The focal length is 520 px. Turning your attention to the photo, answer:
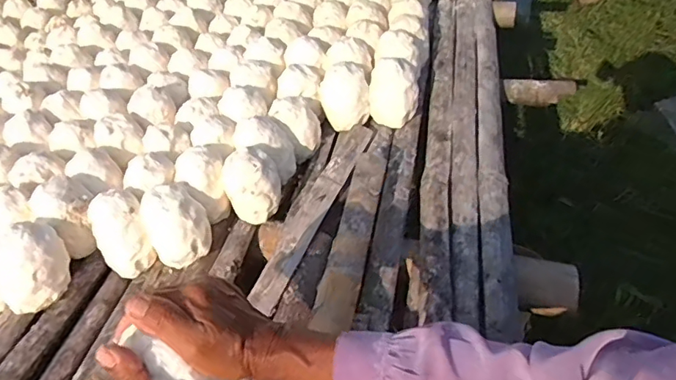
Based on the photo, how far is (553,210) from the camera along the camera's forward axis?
1412mm

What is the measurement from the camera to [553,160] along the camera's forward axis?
145.4cm

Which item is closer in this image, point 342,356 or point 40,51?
point 342,356

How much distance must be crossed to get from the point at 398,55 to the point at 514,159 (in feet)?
2.407

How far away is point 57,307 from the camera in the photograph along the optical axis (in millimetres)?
674

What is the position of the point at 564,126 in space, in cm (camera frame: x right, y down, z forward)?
(70.7, -20.2, 162.7)

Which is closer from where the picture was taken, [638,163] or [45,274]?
[45,274]

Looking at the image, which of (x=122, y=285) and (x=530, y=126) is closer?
(x=122, y=285)

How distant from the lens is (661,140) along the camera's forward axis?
1.445 meters

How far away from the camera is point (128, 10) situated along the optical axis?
105.6 centimetres

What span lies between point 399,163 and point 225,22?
0.496 m

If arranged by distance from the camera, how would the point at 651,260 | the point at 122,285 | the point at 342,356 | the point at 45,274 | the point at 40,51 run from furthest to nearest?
1. the point at 651,260
2. the point at 40,51
3. the point at 122,285
4. the point at 45,274
5. the point at 342,356

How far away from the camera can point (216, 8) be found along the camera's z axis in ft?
3.535

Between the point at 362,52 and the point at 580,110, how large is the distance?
3.774ft

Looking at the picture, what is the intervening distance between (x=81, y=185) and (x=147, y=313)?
1.327 feet

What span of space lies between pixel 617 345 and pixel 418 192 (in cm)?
43.0

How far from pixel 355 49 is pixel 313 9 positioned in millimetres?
223

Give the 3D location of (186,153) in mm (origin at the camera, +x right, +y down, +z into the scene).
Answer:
(-220, -54, 741)

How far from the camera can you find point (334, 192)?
76.8cm

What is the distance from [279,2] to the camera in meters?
1.048

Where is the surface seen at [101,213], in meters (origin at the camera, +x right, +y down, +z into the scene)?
(-0.317, 0.030, 0.689)

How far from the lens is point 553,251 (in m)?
1.373

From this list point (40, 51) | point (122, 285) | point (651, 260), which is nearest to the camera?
point (122, 285)
